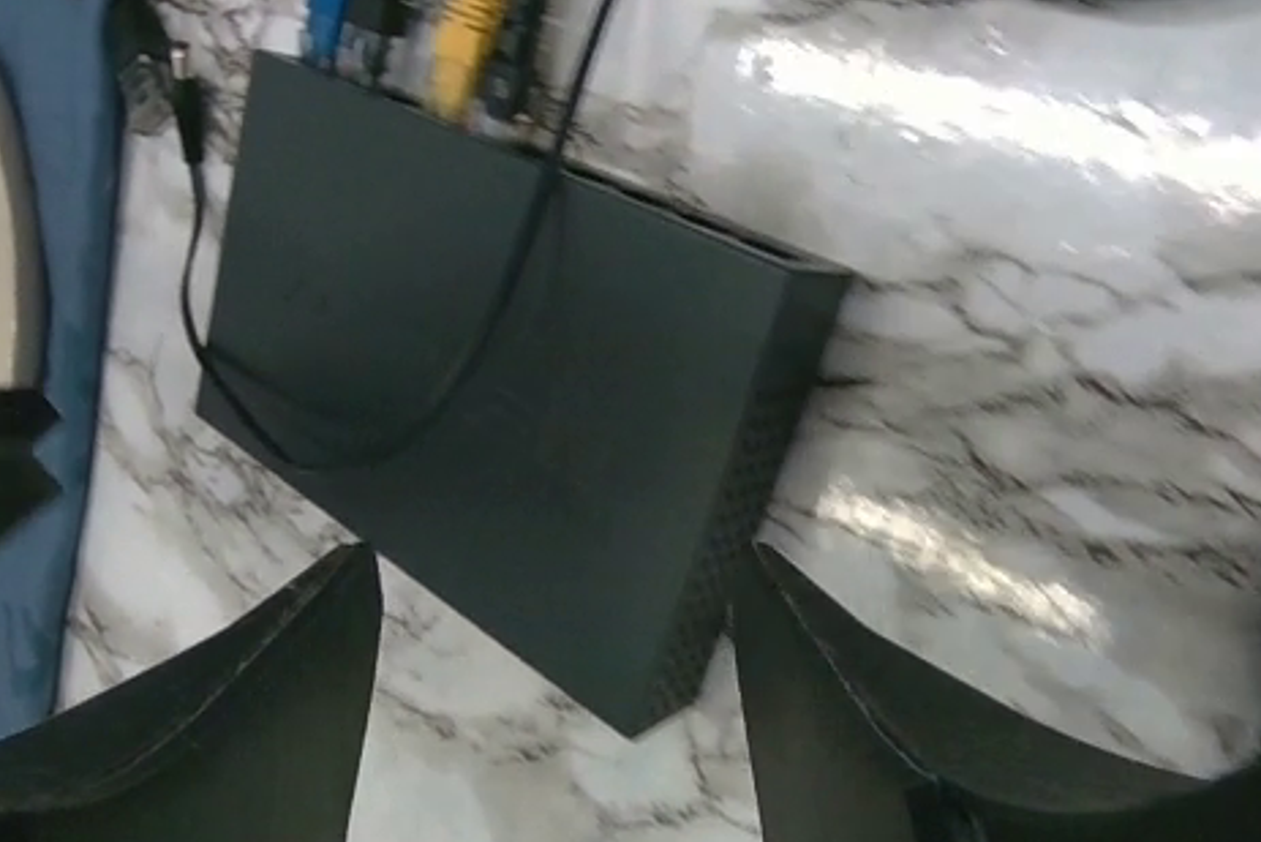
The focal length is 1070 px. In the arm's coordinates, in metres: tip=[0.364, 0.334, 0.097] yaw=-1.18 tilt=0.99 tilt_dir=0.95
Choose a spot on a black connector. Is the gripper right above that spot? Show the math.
Black connector: at (507, 85)
Spot straight below the gripper: (813, 496)
Error right in the picture ≈ -0.060 m
Error up in the picture ≈ 0.084 m
Picture right, in the arm's axes = (cos(yaw), sin(yaw)) = (cos(-1.18), sin(-1.18)) = (0.381, -0.925)
Picture up, in the arm's axes = (-sin(yaw), cos(yaw)) = (0.925, 0.381)
Move = error right × picture right + error up × picture up = -0.060 × (0.381, -0.925) + 0.084 × (0.925, 0.381) = (0.055, 0.088) m
Target = tip + move = (0.364, 0.334) + (0.055, 0.088) = (0.419, 0.422) m
Distance to move = √(0.055² + 0.088²) = 0.104 m
Lined up (within 0.02 m)? 0.104 ≥ 0.02, so no
